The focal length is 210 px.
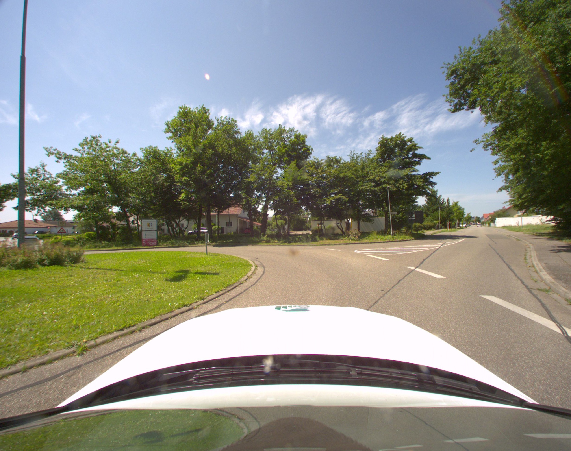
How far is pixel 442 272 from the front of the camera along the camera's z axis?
6.59 metres

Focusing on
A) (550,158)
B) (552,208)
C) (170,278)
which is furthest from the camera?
(552,208)

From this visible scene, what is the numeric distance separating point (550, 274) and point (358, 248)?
8414 mm

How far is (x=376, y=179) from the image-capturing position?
21595 millimetres

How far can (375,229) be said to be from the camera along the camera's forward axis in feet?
121

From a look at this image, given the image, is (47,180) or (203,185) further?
(47,180)

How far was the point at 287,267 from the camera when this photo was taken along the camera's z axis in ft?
25.1

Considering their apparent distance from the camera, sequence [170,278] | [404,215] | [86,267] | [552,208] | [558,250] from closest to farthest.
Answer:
[170,278]
[86,267]
[558,250]
[552,208]
[404,215]

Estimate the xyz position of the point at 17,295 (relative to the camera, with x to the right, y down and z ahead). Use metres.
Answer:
(-5.49, 1.41, 4.31)

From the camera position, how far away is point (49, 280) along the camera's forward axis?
5.28 meters

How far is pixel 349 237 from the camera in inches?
754

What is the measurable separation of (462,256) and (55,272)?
1461 cm

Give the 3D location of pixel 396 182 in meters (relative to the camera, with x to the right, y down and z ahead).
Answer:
(10.46, -4.01, 20.96)

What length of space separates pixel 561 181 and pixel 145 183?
33989mm

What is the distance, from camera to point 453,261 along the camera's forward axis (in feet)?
27.1

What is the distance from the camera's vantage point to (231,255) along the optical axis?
10.9 metres

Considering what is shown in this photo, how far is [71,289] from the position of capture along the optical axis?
4.86 meters

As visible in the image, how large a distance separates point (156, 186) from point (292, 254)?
21199 mm

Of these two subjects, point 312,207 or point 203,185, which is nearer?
point 203,185

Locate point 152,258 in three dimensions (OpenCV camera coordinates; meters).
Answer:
(-5.70, 1.41, 8.90)

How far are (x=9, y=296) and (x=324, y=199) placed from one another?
69.3 ft

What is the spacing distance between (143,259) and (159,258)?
0.57 m

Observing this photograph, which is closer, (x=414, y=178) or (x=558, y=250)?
(x=558, y=250)
